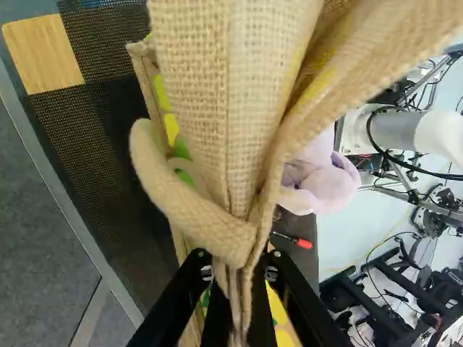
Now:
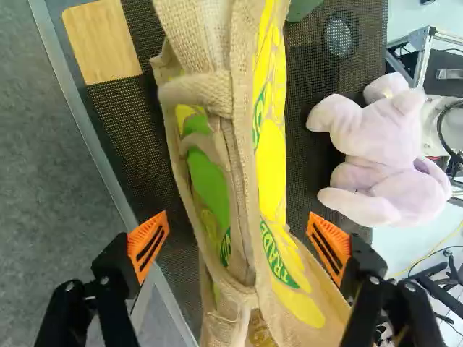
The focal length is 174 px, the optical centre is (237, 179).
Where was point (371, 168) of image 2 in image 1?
[299, 166]
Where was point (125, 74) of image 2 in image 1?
[68, 84]
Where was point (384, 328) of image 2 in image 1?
[350, 313]
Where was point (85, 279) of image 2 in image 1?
[31, 282]
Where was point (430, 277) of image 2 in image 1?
[386, 262]
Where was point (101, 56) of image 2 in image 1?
[43, 68]
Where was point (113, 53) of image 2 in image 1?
[55, 65]
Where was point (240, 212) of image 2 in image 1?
moved
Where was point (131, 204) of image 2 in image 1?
[80, 211]
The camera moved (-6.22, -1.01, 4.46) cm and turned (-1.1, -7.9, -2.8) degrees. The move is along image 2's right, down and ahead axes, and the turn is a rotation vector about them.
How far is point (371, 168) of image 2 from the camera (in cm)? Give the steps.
Match in image 1: (299, 166)
Lens distortion: small
With the camera's turn undone = (299, 166) rotated by (1.1, 7.9, 2.8) degrees = (328, 166)
Parallax in x = 328 − 371 = -43 px
Pixels from centre = 328 − 237 = 91 px
Depth = (focal length × move right − pixels from centre × move ahead) / parallax = (174 × (-6.22) − 91 × 4.46) / (-43) = (-1082.28 − 405.86) / (-43) = -1488.14 / (-43) = 34.6 cm
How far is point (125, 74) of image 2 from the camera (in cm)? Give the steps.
Match in image 1: (68, 84)
Lens distortion: too large to triangulate
Depth by eye ≈ 31.6 cm
